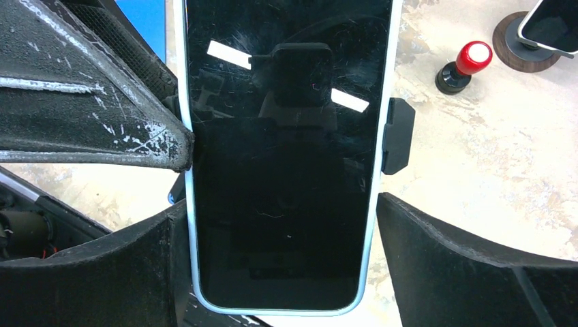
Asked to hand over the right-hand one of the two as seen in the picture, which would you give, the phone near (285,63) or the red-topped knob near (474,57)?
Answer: the red-topped knob
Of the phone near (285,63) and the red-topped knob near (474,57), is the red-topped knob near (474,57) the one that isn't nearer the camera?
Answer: yes
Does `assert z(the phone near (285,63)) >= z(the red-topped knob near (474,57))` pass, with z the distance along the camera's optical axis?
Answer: no
